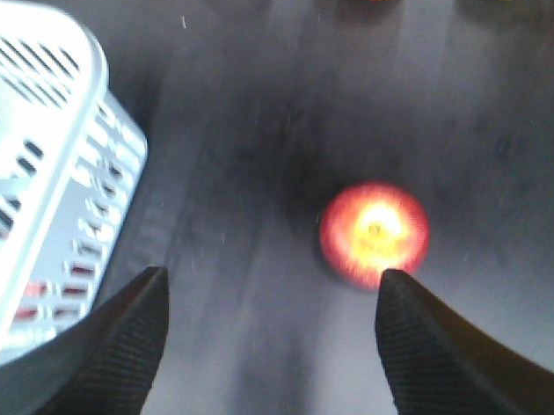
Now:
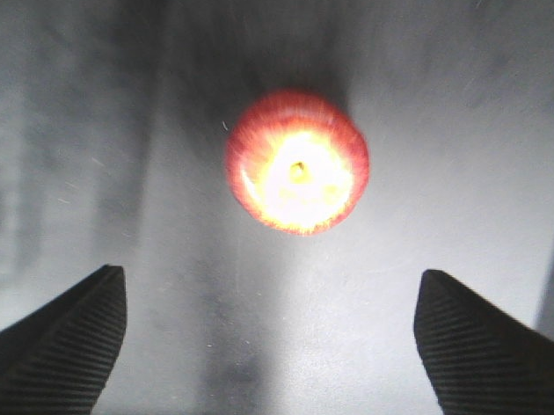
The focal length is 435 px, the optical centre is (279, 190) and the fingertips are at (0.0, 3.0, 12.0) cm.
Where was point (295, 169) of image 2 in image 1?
[372, 229]
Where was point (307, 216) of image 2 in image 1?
[381, 260]
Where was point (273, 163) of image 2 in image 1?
[358, 222]
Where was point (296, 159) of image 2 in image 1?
[375, 220]
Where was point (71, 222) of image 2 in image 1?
[198, 281]
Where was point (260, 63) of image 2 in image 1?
[345, 178]
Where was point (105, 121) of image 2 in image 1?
[233, 210]
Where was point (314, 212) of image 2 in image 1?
[386, 258]
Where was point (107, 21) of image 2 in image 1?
[246, 149]
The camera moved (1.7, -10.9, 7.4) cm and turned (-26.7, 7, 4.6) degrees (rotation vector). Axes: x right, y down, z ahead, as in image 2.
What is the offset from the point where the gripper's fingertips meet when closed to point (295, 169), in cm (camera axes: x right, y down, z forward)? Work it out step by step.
Match in image 1: (372, 229)
Lens distortion: small
With the camera's turn undone = (372, 229) rotated by (26.7, -7, -4.6) degrees = (316, 13)
Parallax in y = 13 - 169 = -156 px
Pixels from centre = 13 - 190 = -177 px
Depth = (focal length × move down - pixels from centre × move ahead) / parallax = (435 × (-10.9) - (-177) × 7.4) / (-156) = (-4741.5 - (-1309.8)) / (-156) = -3431.7 / (-156) = 22.0 cm
Right of the camera = (x - centre x) × depth / focal length = (295 - 279) × 22.0 / 435 = 0.8 cm
Down from the camera = (y - centre y) × depth / focal length = (169 - 190) × 22.0 / 435 = -1.1 cm
Offset = (right, down, depth) - fingertips = (0.8, -1.1, 22.0) - (0.0, 3.0, 12.0) = (0.8, -4.1, 10.0) cm
Between the fingers? no
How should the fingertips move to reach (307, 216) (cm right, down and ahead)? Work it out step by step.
Match in image 1: (381, 260)
Lens distortion: small
With the camera's turn undone = (381, 260) rotated by (26.7, -7, -4.6) degrees = (325, 46)
Parallax in y = 46 - 216 = -170 px
Pixels from centre = 46 - 190 = -144 px
Depth = (focal length × move down - pixels from centre × move ahead) / parallax = (435 × (-10.9) - (-144) × 7.4) / (-170) = (-4741.5 - (-1065.6)) / (-170) = -3675.9 / (-170) = 21.6 cm
Right of the camera = (x - centre x) × depth / focal length = (307 - 279) × 21.6 / 435 = 1.4 cm
Down from the camera = (y - centre y) × depth / focal length = (216 - 190) × 21.6 / 435 = 1.3 cm
Offset = (right, down, depth) - fingertips = (1.4, 1.3, 21.6) - (0.0, 3.0, 12.0) = (1.4, -1.7, 9.6) cm
Between the fingers? no
